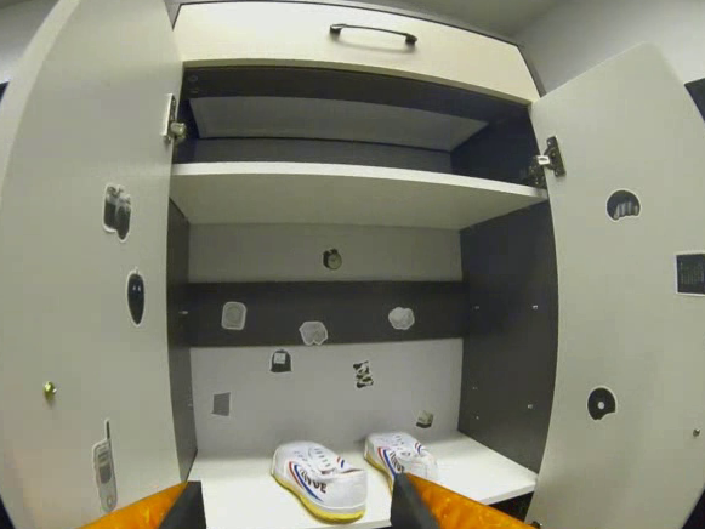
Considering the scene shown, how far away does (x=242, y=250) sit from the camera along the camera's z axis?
0.642m

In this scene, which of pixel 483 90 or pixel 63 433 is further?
pixel 483 90

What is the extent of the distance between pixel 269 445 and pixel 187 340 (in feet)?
0.857

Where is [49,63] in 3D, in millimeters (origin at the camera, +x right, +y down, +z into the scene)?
(-120, -104, 105)

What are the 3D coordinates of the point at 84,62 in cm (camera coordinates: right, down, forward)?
(-12.8, -12.5, 13.8)

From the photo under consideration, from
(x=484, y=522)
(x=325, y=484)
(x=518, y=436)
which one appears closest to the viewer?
(x=484, y=522)

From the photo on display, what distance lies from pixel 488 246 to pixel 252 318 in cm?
42.9

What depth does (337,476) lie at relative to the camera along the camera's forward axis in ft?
1.226

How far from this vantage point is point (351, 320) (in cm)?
67.7

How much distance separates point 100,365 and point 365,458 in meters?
0.519

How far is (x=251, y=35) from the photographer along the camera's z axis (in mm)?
389

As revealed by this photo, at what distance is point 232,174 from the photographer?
379 mm

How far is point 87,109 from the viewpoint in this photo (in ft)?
0.506

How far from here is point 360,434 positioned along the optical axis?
0.651m

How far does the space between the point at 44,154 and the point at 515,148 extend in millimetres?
589

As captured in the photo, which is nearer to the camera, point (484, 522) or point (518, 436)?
point (484, 522)

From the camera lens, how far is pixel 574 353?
42.9 centimetres

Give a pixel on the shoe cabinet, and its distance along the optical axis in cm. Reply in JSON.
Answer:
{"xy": [356, 49], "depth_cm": 42.0}
